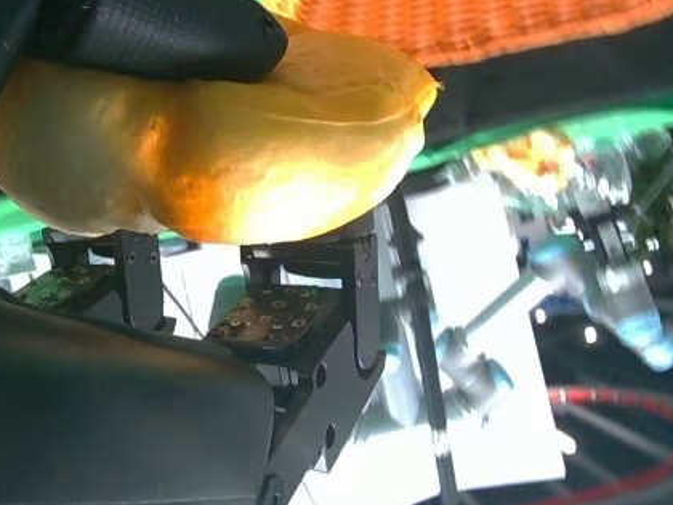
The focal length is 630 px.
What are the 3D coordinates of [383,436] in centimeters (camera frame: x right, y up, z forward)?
(11.8, -47.3, 165.0)

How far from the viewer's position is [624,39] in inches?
34.23

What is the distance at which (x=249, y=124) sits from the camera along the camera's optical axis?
0.083m

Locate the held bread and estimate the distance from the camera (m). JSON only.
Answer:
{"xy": [244, 148], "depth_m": 0.083}

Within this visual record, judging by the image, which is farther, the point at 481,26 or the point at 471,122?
the point at 471,122

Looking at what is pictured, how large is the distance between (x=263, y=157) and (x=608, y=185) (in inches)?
38.98

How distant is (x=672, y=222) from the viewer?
3.884m

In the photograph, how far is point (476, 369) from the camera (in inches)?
63.67

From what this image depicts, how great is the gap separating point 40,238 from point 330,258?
31.92 inches

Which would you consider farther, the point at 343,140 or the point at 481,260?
the point at 481,260

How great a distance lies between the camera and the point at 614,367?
520.1 centimetres

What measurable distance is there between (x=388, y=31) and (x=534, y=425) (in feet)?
5.766

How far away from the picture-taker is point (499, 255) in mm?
2017

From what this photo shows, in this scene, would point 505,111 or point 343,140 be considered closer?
point 343,140

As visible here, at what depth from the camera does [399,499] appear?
6.069 feet

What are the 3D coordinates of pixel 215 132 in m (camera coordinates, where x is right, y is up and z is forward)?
(-0.016, 0.016, 0.082)

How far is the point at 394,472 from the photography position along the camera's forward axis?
5.794 ft

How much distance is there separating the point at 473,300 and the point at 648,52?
1.179m
